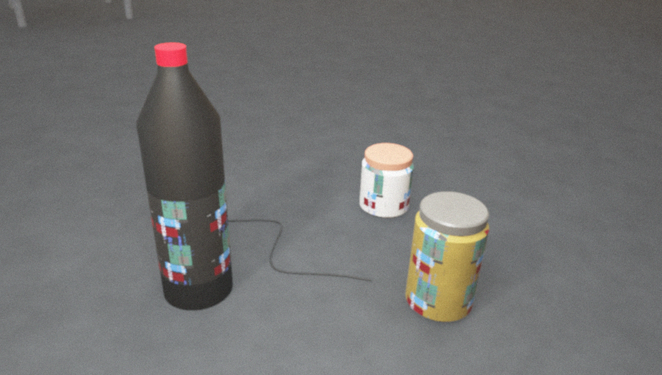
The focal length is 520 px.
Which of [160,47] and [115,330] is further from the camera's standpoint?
[115,330]

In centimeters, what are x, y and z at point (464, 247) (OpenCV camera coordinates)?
(14.7, 6.6, 57.3)

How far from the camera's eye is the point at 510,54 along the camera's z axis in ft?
5.818

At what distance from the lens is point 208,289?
24.78 inches

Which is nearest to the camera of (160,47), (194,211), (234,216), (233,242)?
(160,47)

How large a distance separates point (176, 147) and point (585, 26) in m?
2.192

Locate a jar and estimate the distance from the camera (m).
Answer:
[446, 255], 0.581 m

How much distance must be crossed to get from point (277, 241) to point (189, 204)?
0.225 metres

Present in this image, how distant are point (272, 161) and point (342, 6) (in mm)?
1661

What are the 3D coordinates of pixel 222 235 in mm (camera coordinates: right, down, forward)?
(-129, 57, 614)

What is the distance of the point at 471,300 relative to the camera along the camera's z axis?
628 millimetres

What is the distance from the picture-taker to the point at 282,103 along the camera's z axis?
50.47 inches

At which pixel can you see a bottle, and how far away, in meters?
[185, 184], 0.553 meters

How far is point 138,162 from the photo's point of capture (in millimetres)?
981

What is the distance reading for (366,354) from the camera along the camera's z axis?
0.585 m

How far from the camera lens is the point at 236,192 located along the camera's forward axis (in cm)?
89.3

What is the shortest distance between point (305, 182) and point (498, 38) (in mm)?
1362

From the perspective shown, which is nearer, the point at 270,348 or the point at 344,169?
the point at 270,348

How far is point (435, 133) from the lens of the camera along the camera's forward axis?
114.5cm
